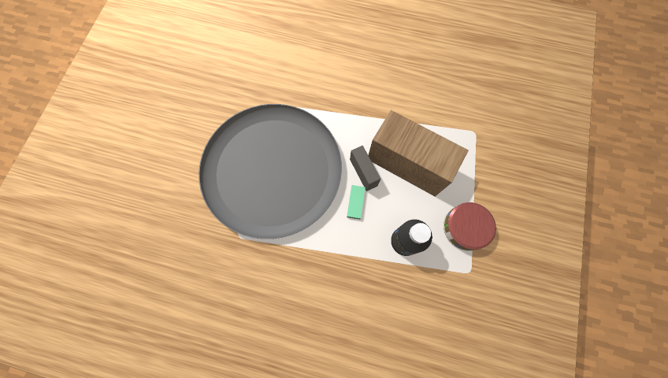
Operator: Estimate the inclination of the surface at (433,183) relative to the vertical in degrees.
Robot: 0°
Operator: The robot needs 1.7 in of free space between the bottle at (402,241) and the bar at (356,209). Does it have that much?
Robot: yes
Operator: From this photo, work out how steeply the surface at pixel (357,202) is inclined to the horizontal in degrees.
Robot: 0°
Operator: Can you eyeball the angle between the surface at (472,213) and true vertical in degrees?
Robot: 90°
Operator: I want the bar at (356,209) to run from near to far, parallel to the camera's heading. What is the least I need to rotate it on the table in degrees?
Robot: 9°
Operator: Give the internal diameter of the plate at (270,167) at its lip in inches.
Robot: 10.5 in
